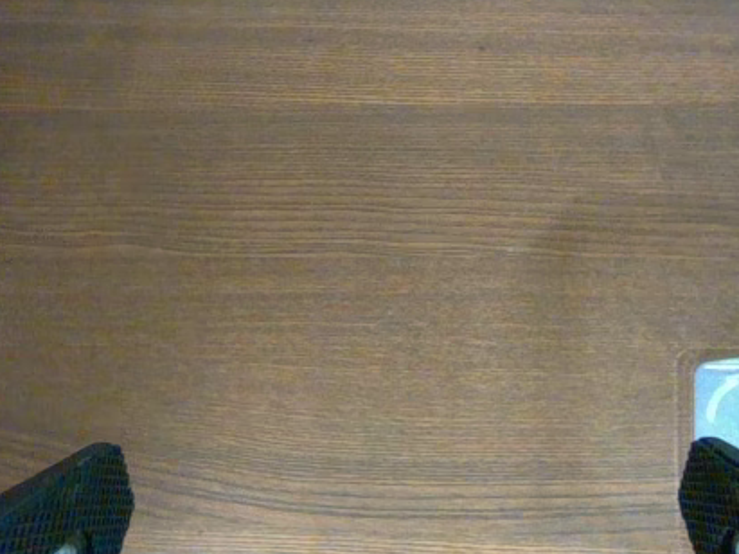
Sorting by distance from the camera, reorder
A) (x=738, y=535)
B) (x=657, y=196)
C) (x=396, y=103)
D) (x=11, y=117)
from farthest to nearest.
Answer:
(x=11, y=117), (x=396, y=103), (x=657, y=196), (x=738, y=535)

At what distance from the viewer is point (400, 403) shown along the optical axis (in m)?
0.37

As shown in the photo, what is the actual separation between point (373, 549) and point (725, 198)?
31.6cm

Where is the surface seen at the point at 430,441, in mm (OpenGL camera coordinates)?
(39, -103, -365)

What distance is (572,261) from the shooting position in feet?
1.21

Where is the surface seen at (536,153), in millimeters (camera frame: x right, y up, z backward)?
(112, 83, -383)

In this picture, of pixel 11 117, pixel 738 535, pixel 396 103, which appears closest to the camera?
pixel 738 535

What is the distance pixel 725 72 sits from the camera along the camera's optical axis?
37.3 centimetres

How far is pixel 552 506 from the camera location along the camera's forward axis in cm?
35.0

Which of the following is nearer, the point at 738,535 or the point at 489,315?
the point at 738,535

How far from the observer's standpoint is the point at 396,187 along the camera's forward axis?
0.39 meters

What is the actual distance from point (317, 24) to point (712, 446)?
403mm

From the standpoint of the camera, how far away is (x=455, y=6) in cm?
40.6

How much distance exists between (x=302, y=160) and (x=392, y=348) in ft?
0.47

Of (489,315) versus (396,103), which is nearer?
(489,315)

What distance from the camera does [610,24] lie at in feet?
1.28

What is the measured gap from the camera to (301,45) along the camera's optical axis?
41.8 cm

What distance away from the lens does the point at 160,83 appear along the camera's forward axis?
429 mm

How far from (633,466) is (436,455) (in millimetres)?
121

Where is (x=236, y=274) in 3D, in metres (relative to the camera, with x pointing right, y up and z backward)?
(-0.088, 0.002, -0.400)

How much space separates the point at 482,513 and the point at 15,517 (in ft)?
1.06

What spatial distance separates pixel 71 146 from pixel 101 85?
0.05 metres

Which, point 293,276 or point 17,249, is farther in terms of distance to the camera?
point 17,249
